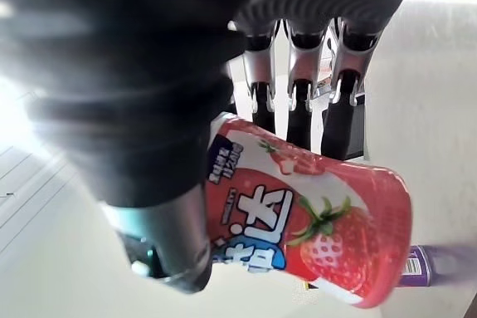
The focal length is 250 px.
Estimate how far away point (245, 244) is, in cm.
9.4
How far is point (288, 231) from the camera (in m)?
0.09
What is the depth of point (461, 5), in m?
0.26
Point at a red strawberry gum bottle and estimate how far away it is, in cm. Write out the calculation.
Pixel: (325, 221)
Edges: (283, 270), (320, 156)
Apparent span = √((320 − 283)² + (270 − 156)²) = 120 px
Real span ≈ 4.8 cm
Depth = focal length × real span ÷ apparent span = 250 × 4.8 ÷ 120 = 10.0 cm
